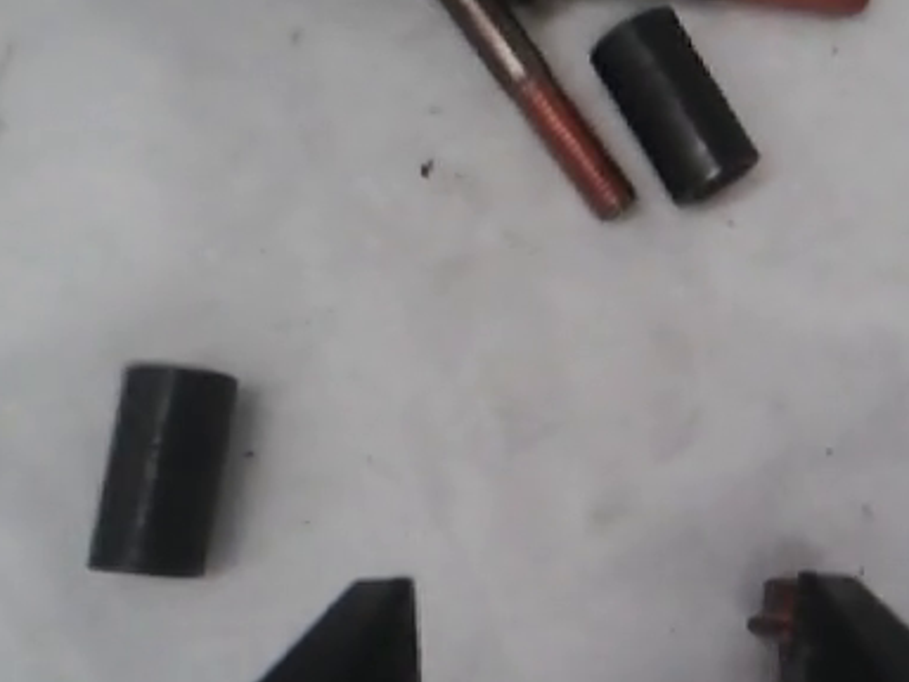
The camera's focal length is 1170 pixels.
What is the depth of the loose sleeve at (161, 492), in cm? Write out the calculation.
Real size ≈ 3.3 cm
Edge pixels: (145, 574), (186, 368)
Size in pixels = √((186 − 145)² + (574 − 368)²) = 210 px
Depth = focal length × real size / size in pixels = 1170 × 3.3 / 210 = 18.4 cm
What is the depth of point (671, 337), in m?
0.21
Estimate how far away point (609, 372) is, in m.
0.21
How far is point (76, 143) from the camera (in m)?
0.21
